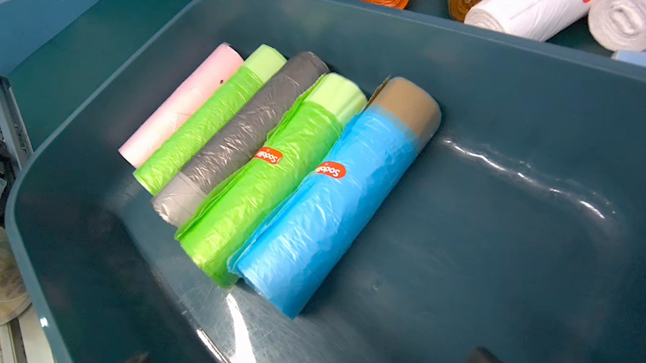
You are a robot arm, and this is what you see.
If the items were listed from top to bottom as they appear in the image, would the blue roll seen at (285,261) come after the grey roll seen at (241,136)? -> yes
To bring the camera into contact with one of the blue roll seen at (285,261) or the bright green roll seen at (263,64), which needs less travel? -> the blue roll
